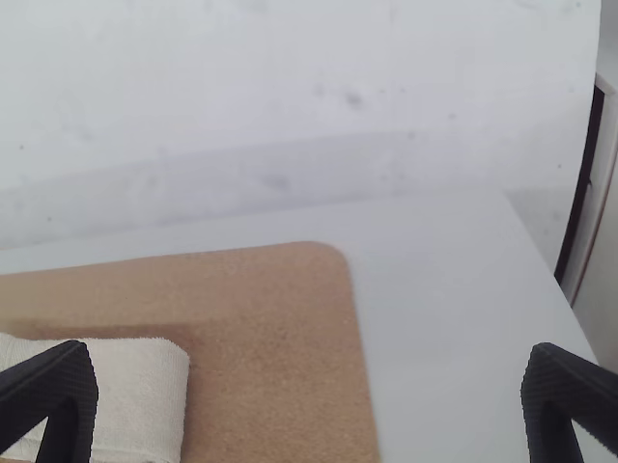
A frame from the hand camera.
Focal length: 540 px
farther target (the spot at (238, 302), the towel at (135, 395)) ... The spot at (238, 302).
straight-line distance the spot at (503, 56) to the towel at (135, 395) ... 23.7 inches.
the spot at (503, 56) depth value ... 25.1 inches.
the spot at (226, 231) depth from viewpoint ... 20.4 inches.
the spot at (238, 302) to the spot at (334, 72) dist ... 13.6 inches.
the spot at (526, 285) or the spot at (334, 72) nearer camera ... The spot at (526, 285).
depth of the spot at (17, 334) ... 16.7 inches.
lens-to-spot at (460, 346) distance ... 15.1 inches.
